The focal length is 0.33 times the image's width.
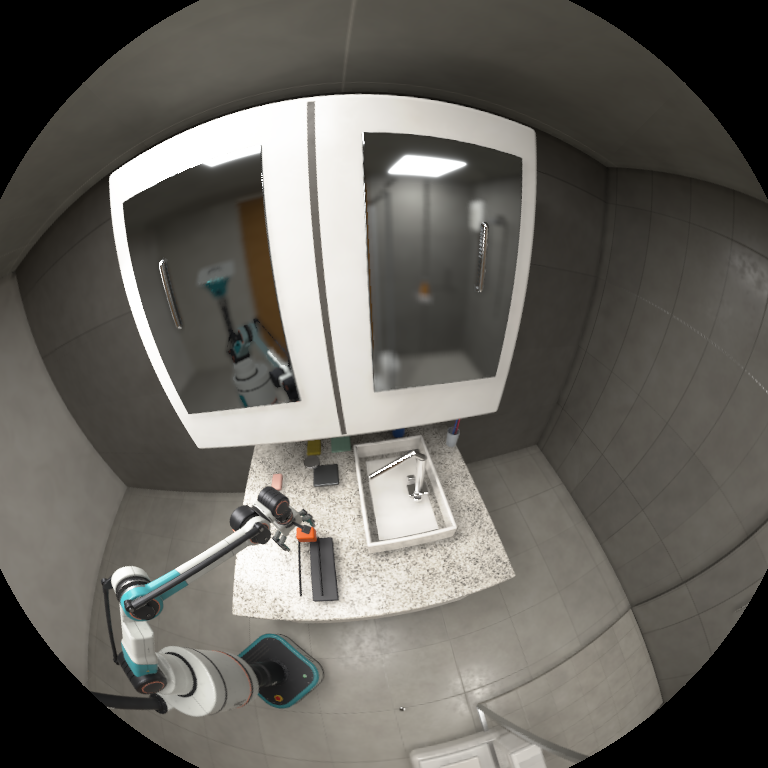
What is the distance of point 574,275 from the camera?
1331 mm

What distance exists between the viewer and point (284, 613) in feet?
2.11

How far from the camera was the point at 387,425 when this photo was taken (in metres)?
0.94

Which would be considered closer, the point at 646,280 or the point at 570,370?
the point at 646,280

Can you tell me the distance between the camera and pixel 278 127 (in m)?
0.35

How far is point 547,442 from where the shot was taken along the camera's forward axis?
86.86 inches

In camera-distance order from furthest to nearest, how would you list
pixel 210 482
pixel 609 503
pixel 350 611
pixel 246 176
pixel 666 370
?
pixel 210 482
pixel 609 503
pixel 666 370
pixel 350 611
pixel 246 176

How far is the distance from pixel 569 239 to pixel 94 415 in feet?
13.11

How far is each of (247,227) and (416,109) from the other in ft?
1.72

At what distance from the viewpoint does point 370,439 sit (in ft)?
4.64

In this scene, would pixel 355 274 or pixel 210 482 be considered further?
pixel 210 482

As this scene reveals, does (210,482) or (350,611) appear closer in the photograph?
(350,611)

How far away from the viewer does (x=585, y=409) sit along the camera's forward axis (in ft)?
5.52

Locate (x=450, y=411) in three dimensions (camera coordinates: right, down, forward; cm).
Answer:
(25.6, 10.6, 96.2)

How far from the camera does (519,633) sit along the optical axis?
0.96m

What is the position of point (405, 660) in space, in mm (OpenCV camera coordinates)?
(135, 1739, 932)

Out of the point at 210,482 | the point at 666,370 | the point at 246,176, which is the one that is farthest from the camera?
the point at 210,482

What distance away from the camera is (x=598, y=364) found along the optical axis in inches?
59.19

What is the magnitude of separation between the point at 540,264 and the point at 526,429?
1.54 metres

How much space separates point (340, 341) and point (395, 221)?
1.193ft

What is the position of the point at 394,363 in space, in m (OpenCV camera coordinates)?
(0.032, -0.063, 0.789)

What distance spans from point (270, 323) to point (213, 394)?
0.34 metres

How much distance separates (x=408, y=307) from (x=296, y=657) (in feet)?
6.25
